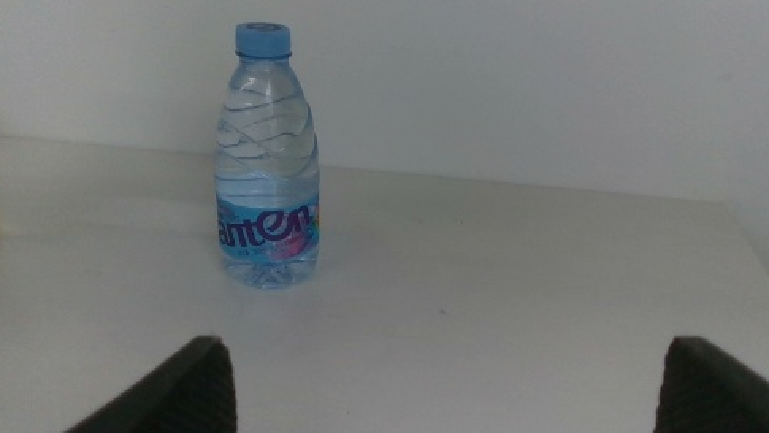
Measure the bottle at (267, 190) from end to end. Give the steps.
Real size ≈ 17.1 cm
Edge pixels: (267, 24), (267, 287)
Size in pixels = 287 − 24 = 263 px
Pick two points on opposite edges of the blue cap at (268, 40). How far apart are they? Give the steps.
Real size ≈ 3.1 cm
Edge pixels: (237, 40), (289, 40)
Size in pixels = 289 − 237 = 52 px
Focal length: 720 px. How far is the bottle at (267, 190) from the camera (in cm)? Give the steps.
Distance from the camera = focal length × real size / size in pixels = 720 × 17.1 / 263 = 46.8 cm
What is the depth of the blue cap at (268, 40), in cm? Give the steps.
Distance from the camera = focal length × real size / size in pixels = 720 × 3.1 / 52 = 42.9 cm
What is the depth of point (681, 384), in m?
0.109
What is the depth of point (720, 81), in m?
0.609
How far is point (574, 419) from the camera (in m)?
0.382
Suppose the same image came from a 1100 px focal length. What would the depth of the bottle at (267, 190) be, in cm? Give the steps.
Distance from the camera = focal length × real size / size in pixels = 1100 × 17.1 / 263 = 71.5 cm
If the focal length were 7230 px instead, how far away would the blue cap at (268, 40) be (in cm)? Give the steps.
Distance from the camera = focal length × real size / size in pixels = 7230 × 3.1 / 52 = 431.0 cm
